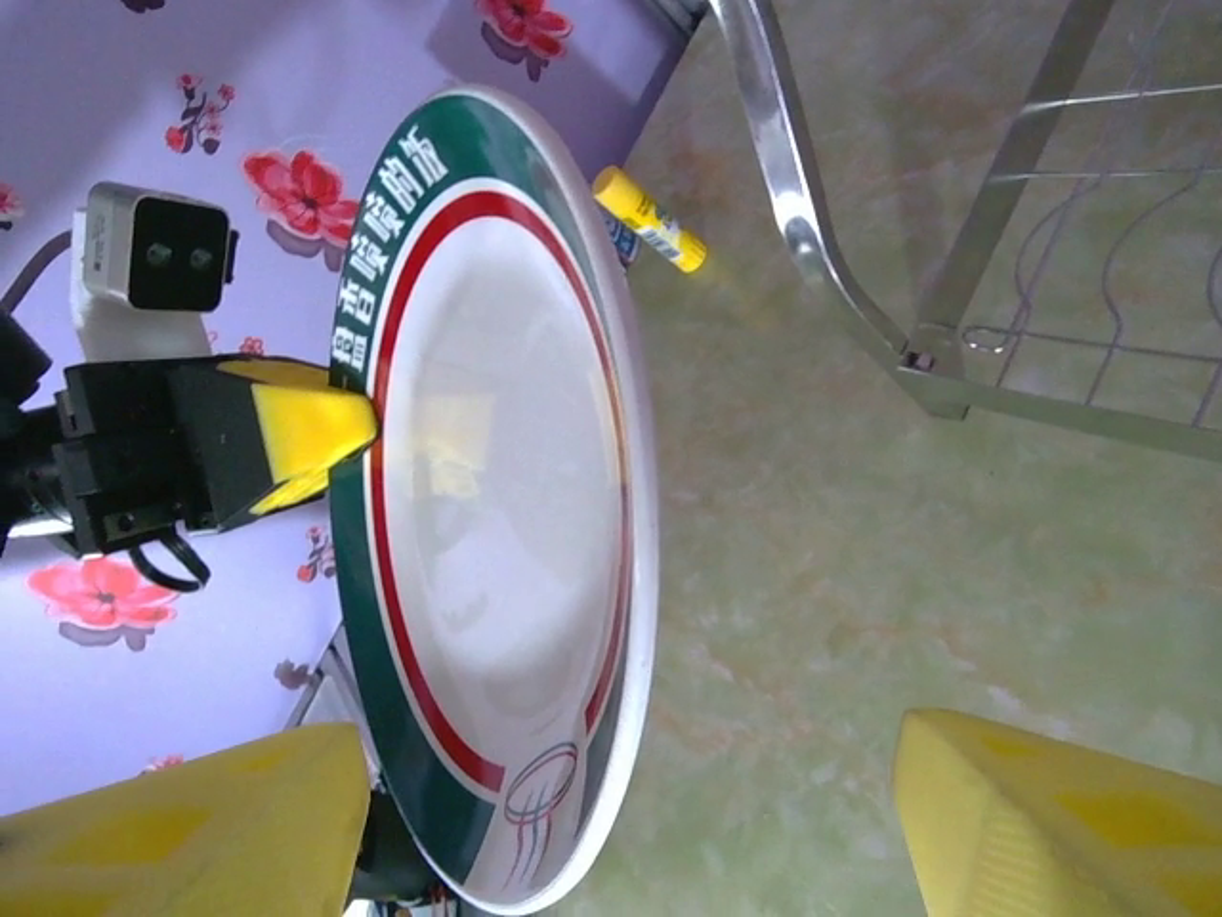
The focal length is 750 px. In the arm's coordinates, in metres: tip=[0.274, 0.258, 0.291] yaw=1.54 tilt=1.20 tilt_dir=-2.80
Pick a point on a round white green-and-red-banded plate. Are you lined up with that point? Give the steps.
Round white green-and-red-banded plate: pixel (493, 520)
Spot straight below the gripper: (1182, 890)
Error right in the image ≈ -0.093 m
Error up in the image ≈ 0.090 m
Image right, in the arm's axes = (cos(yaw), sin(yaw)) = (cos(1.54), sin(1.54)) = (0.031, 1.000)
Image up, in the arm's axes = (-sin(yaw), cos(yaw)) = (-1.000, 0.031)
Move = error right × image right + error up × image up = -0.093 × (0.031, 1.000) + 0.090 × (-1.000, 0.031) = (-0.093, -0.090) m
New position = tip + move = (0.274, 0.258) + (-0.093, -0.090) = (0.181, 0.168) m
Distance to move = √((-0.093)² + (-0.090)²) = 0.129 m
Lined up (within 0.02 m)? 0.129 ≥ 0.02, so no
